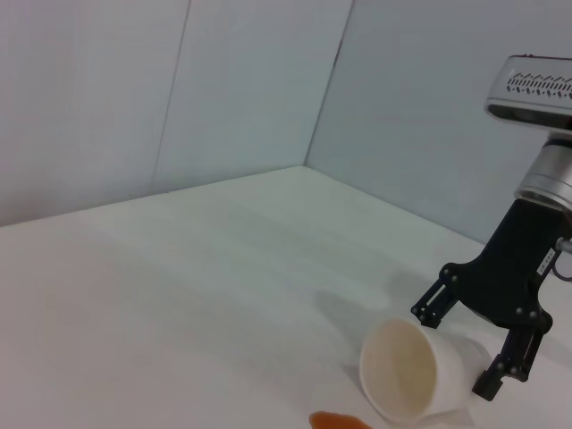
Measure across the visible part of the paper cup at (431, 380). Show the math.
Real size ≈ 8.3 cm
Edges: (360, 358), (472, 393)
Apparent size = √((472 − 360)² + (393 − 358)²) = 117 px
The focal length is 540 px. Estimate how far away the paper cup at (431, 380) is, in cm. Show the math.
Depth = focal length × real size ÷ apparent size = 540 × 8.3 ÷ 117 = 38.3 cm
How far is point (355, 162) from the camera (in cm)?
92.4
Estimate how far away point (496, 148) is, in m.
0.810
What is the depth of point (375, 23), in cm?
86.3
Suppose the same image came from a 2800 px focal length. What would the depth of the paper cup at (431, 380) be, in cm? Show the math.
Depth = focal length × real size ÷ apparent size = 2800 × 8.3 ÷ 117 = 198.6 cm
